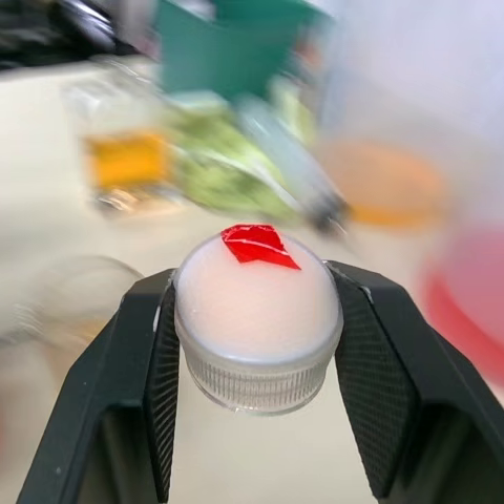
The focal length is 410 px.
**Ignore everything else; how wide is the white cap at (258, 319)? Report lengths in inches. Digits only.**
1.3

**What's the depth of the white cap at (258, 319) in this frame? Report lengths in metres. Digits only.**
0.076

